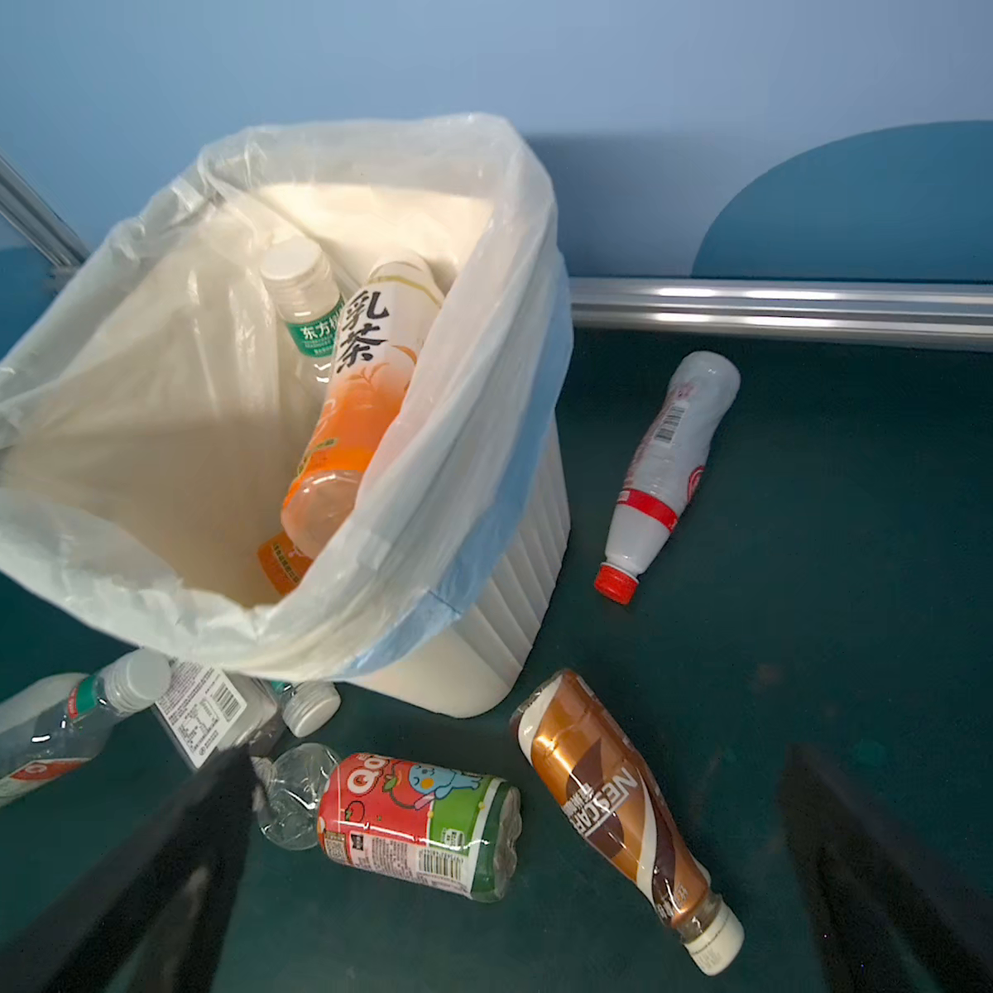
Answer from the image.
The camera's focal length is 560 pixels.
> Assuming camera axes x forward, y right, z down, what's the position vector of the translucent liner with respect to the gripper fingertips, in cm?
18.7, -2.0, -16.5
